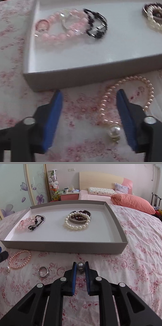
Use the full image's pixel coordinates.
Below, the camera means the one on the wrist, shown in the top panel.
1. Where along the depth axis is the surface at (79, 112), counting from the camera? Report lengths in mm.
About 146 millimeters from the camera.
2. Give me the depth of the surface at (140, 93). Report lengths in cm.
Somewhere near 15 centimeters.
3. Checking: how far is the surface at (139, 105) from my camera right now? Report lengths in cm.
Looks like 9 centimeters.
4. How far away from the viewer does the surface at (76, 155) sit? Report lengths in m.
I'd estimate 0.12 meters.
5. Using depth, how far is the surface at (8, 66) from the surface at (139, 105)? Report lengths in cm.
Around 17 centimeters, point to point.
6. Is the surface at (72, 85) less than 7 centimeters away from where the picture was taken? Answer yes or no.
No.
